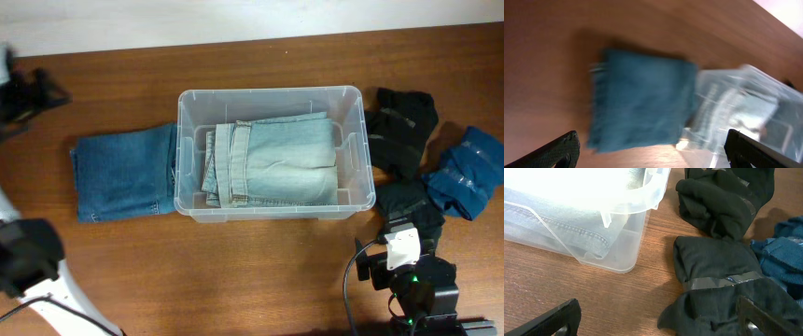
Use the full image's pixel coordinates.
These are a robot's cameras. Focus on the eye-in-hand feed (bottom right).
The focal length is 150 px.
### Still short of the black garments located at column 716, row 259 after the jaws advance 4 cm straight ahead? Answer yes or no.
Yes

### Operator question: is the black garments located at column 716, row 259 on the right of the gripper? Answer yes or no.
Yes

